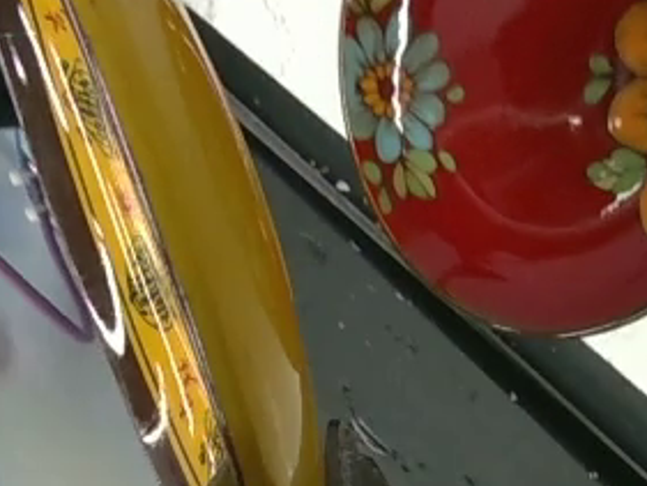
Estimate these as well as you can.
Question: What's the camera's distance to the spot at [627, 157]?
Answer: 24.5cm

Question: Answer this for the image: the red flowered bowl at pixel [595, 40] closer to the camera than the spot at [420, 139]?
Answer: yep

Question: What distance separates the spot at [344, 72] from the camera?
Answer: 31.9cm

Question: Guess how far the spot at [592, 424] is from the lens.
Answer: 30.5cm

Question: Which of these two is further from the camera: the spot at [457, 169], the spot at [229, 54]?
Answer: the spot at [229, 54]

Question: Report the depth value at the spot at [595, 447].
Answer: 30.3cm

